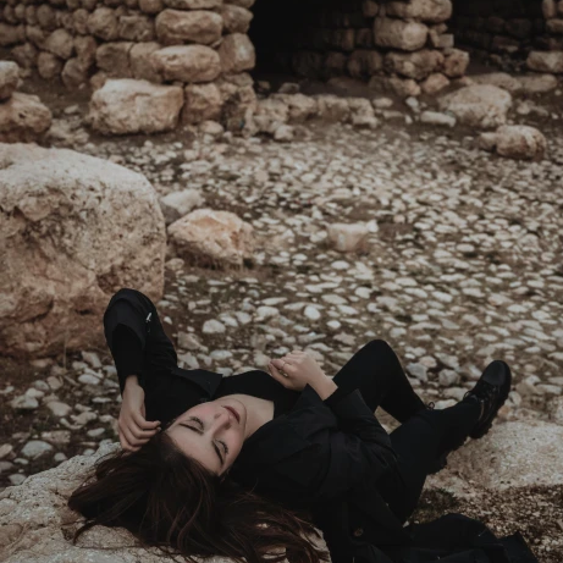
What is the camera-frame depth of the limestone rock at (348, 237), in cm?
594.9
